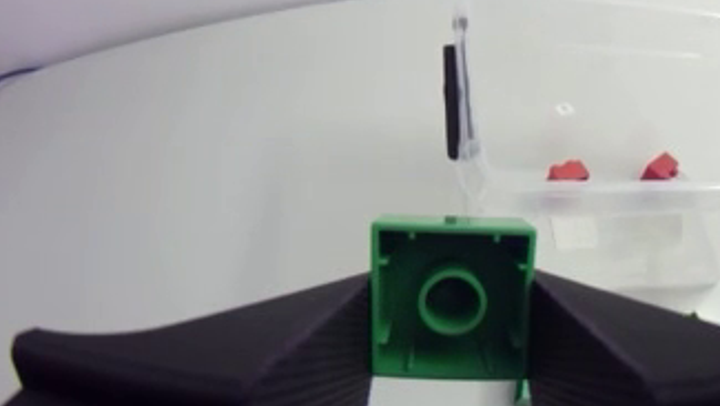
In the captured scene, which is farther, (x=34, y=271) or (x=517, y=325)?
(x=34, y=271)

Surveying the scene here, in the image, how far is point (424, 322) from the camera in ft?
0.335

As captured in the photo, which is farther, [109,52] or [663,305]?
[109,52]

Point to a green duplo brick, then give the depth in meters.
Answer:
[453, 298], 0.102 meters

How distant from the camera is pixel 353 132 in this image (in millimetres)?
503

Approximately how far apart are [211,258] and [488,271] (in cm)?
36.7

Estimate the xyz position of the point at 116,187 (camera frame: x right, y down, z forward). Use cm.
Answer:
(-25.6, -1.0, 48.2)

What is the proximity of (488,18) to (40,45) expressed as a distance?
63.4 cm

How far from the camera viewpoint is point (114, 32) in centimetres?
62.4

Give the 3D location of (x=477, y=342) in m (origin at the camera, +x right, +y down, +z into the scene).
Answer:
(0.024, 0.029, 0.100)

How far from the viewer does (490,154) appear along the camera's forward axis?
0.473m

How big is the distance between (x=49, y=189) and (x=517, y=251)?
0.547 meters

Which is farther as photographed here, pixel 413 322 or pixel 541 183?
pixel 541 183

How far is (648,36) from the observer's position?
333 mm

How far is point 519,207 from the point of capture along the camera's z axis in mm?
238

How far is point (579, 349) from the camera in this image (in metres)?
0.064

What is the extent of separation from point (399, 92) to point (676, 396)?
51.3 cm

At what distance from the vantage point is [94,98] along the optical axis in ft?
1.860

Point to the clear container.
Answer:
(650, 98)
